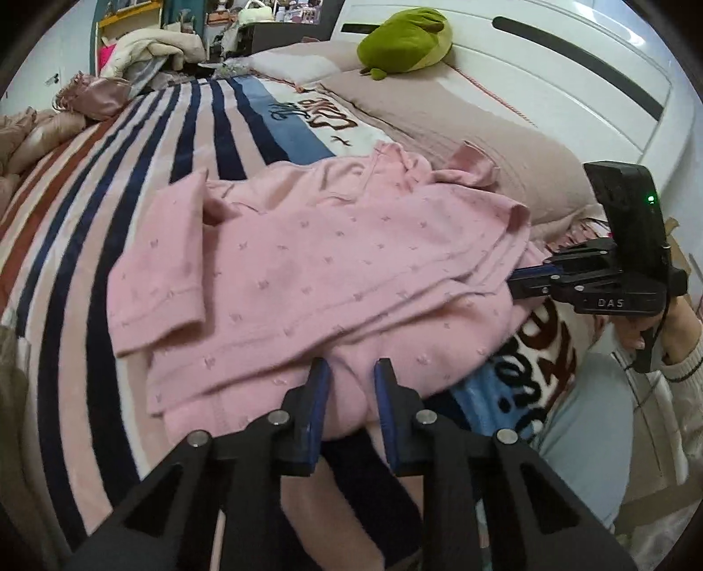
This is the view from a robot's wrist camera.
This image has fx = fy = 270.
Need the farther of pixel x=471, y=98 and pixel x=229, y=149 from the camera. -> pixel x=471, y=98
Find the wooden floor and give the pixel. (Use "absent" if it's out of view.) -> absent
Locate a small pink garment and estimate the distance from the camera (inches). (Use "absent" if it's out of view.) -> x=316, y=273, 6 in
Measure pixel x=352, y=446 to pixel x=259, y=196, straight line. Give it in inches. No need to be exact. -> approx. 9 in
